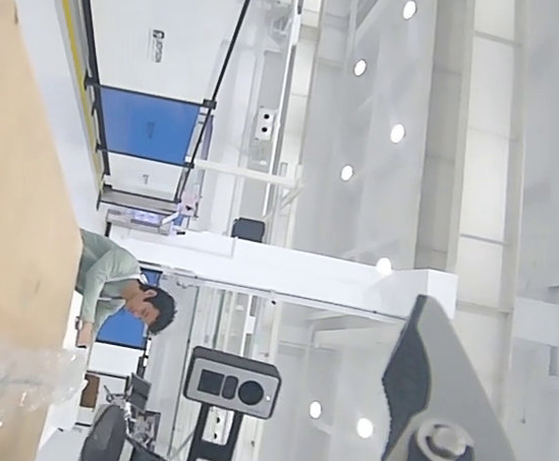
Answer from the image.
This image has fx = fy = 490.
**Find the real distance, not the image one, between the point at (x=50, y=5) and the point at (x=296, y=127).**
They're about 4.98 meters apart.

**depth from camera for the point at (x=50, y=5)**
The camera is 2.69 meters from the point at (x=50, y=5).

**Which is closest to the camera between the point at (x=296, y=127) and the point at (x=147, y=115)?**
Pretty sure it's the point at (x=147, y=115).

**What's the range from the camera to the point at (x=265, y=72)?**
Around 7.18 meters.

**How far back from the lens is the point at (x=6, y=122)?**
0.15 meters.

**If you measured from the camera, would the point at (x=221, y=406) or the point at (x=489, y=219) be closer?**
The point at (x=221, y=406), it seems.

